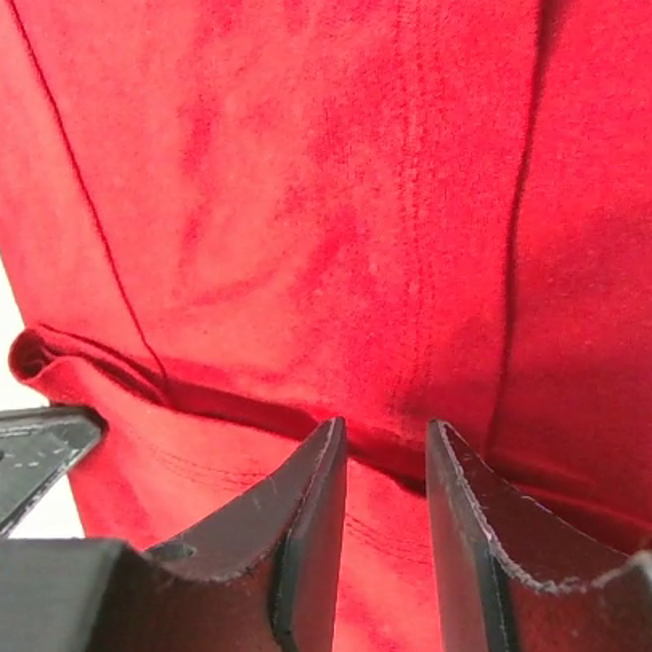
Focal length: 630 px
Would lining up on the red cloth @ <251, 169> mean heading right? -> Nope
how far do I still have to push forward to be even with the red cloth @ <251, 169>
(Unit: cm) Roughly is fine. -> 5
